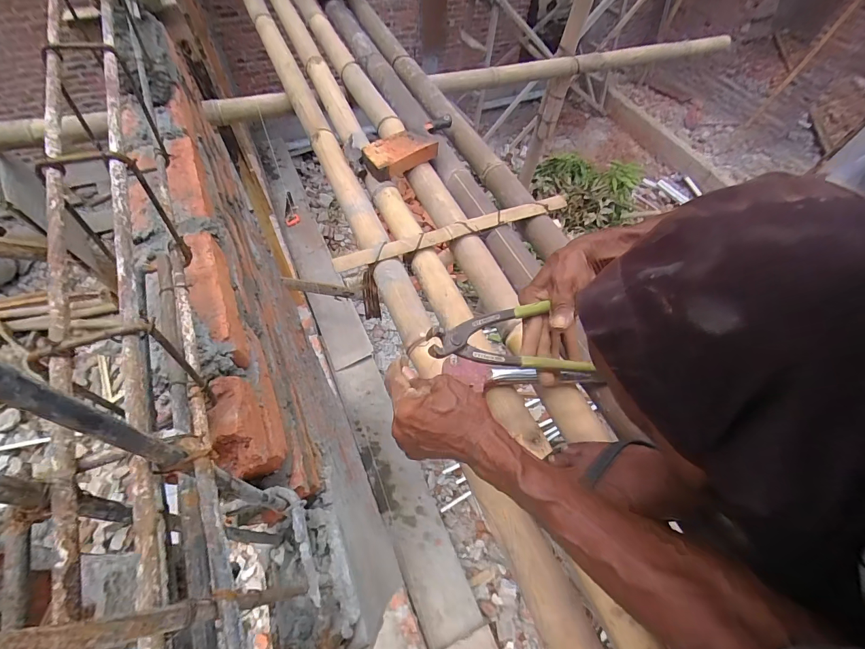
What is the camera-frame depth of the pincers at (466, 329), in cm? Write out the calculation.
Opposite edges: (429, 350), (593, 364)
Actual span parallel to the image plane ≈ 17.9 cm
Span in pixels = sqrt((593 - 429)^2 + (364 - 350)^2) = 165 px
Focal length ≈ 380 px
Depth = focal length * actual span / span in pixels = 380 * 17.9 / 165 = 41.2 cm
